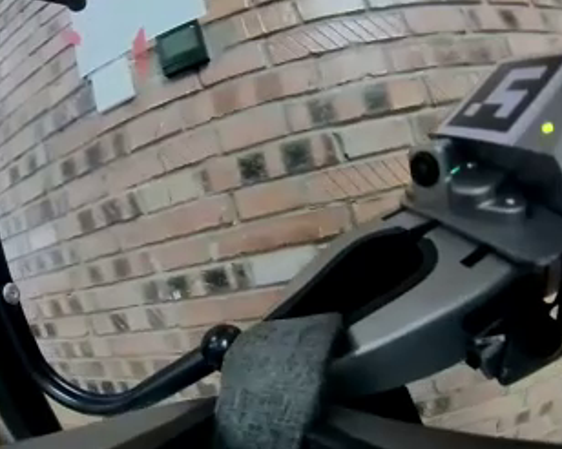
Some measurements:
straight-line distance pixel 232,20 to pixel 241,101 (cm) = 16
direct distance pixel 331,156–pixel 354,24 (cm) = 23
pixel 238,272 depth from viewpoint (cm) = 48
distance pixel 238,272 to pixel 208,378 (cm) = 25
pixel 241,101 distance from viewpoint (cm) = 45
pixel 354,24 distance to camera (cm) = 42
